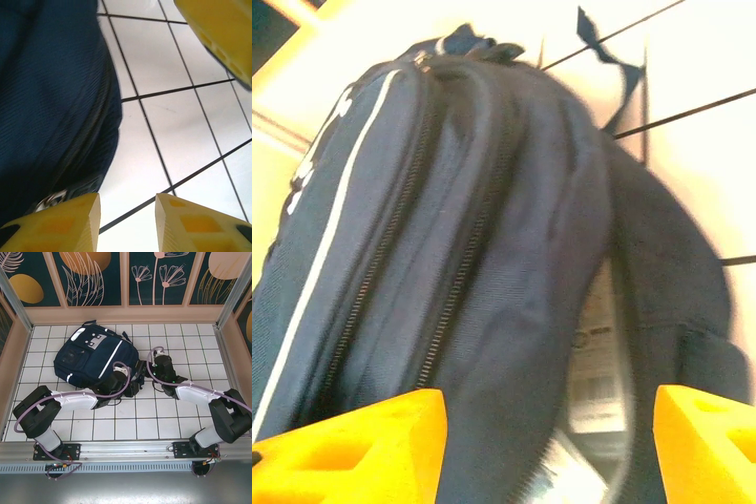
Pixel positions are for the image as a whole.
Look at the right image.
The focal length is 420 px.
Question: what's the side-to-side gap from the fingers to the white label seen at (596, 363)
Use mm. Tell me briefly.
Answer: 22 mm to the right, roughly.

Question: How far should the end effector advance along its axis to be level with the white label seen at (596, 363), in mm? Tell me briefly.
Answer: About 73 mm.

